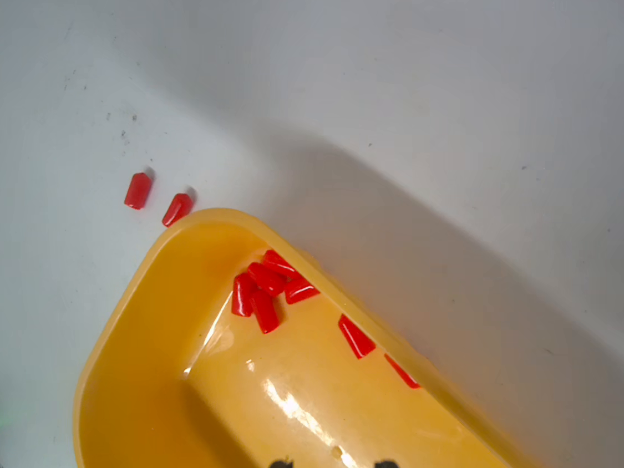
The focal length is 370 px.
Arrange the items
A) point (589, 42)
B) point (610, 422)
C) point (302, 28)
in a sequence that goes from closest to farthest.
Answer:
point (610, 422), point (589, 42), point (302, 28)

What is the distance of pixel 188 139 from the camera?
262 mm

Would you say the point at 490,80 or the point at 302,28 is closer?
the point at 490,80

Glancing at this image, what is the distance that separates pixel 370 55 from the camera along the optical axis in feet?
0.711

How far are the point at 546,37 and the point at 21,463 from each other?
457 millimetres

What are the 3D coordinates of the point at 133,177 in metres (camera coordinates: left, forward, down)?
(0.124, 0.270, -0.036)

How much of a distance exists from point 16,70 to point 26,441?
0.293 m

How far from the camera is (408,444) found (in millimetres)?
183

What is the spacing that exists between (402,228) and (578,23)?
4.64 inches

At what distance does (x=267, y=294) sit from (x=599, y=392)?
0.555 feet

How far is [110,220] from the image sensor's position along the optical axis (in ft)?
0.932

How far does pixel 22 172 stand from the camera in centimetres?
32.9

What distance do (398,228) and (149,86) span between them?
0.204m

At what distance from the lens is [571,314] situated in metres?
0.165

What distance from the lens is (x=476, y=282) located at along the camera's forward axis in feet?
0.596

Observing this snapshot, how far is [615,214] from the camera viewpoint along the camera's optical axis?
0.535 feet

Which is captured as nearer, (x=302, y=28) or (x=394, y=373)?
(x=394, y=373)

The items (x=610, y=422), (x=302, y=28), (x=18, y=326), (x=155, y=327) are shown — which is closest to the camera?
(x=610, y=422)

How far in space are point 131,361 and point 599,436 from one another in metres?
0.233

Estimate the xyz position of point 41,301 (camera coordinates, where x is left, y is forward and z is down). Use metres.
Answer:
(0.219, 0.307, 0.053)

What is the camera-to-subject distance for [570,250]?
168 millimetres

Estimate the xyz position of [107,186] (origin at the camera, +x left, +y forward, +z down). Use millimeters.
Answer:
(152, 288, -32)

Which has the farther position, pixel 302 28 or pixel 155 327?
pixel 302 28
